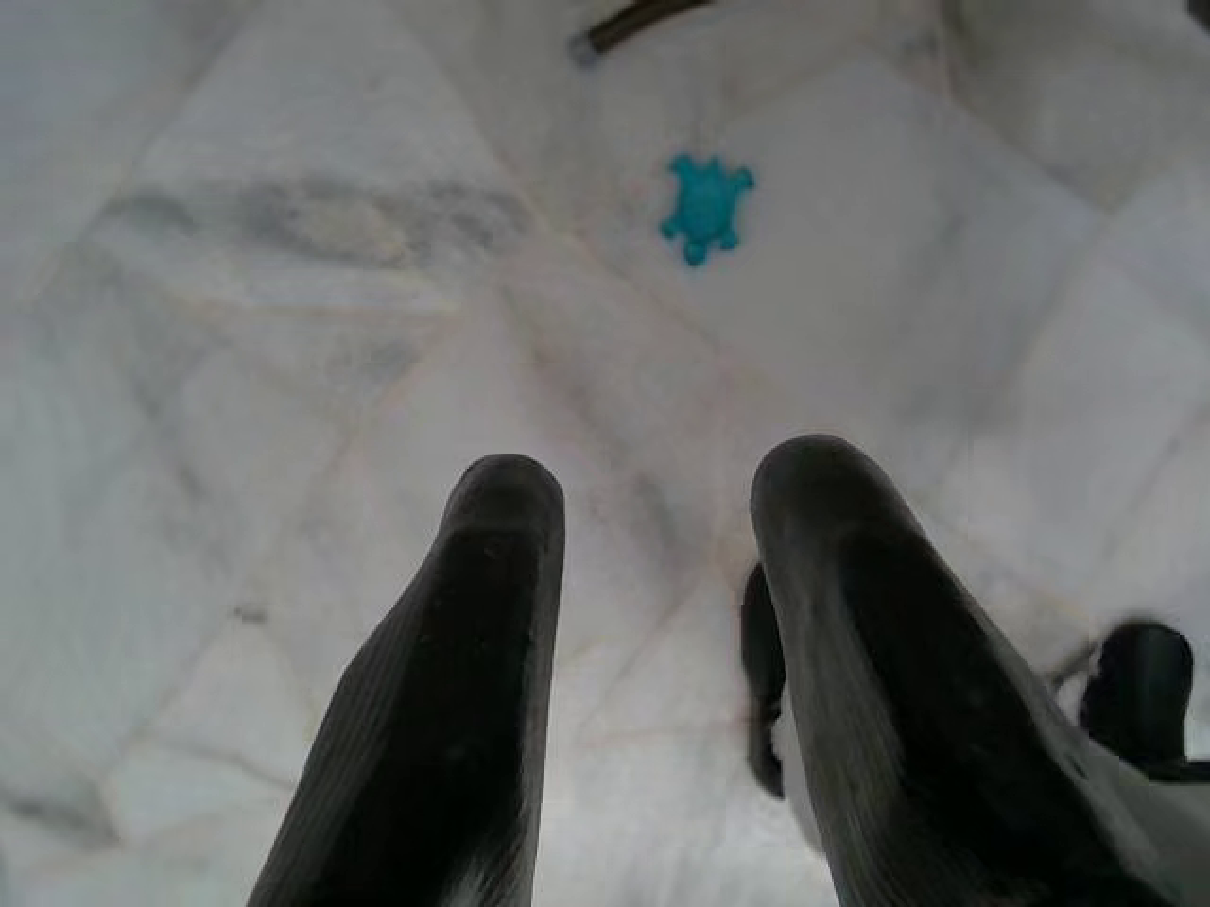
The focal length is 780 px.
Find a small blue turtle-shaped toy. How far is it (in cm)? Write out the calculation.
Pixel: (706, 205)
Endpoints: (698, 266), (714, 157)
Apparent span = √((714 − 698)² + (266 − 157)²) = 110 px
True span ≈ 9.4 cm
Depth = focal length × true span ÷ apparent span = 780 × 9.4 ÷ 110 = 66.7 cm
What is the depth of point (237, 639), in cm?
68.4
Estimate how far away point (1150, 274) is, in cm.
64.4
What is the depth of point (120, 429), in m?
0.70
